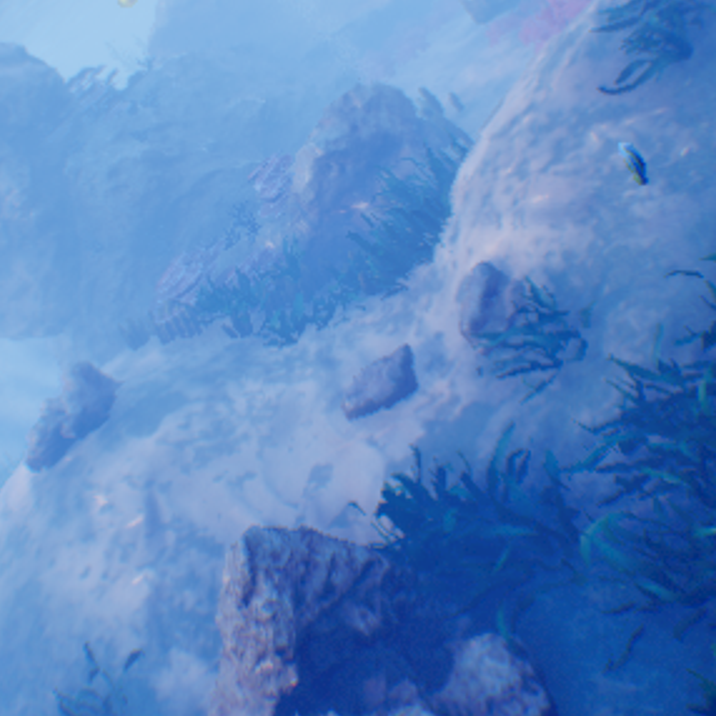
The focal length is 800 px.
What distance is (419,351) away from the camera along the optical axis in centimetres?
1194

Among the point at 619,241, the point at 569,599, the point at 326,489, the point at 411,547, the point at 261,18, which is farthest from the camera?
the point at 261,18

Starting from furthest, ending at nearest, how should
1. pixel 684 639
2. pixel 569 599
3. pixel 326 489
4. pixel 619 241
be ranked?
pixel 326 489
pixel 619 241
pixel 569 599
pixel 684 639

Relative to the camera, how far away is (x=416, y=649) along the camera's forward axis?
8060 mm

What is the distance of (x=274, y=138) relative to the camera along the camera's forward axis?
22013 mm

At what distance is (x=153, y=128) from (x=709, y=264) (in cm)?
1497

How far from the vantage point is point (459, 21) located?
24971 mm

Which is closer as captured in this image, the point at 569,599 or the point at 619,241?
the point at 569,599

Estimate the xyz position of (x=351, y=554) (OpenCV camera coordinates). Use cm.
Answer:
(-11, 168, 773)

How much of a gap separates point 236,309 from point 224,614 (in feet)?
25.7

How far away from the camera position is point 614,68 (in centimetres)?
1000

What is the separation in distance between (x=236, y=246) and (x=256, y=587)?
10.5 metres

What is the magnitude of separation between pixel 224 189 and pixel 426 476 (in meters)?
11.5

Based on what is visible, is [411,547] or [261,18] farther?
[261,18]

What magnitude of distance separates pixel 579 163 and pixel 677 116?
3.98 ft

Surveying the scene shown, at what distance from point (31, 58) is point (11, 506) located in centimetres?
1272

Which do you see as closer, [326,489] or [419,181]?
[326,489]

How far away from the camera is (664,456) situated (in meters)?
7.97

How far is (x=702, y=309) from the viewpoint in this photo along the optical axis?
27.1 feet

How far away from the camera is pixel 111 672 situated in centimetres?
1051

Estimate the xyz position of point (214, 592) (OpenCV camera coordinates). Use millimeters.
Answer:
(-1844, 2792, 10559)

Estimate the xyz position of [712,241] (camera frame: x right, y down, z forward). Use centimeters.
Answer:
(350, -124, 840)

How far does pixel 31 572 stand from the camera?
12.1 m
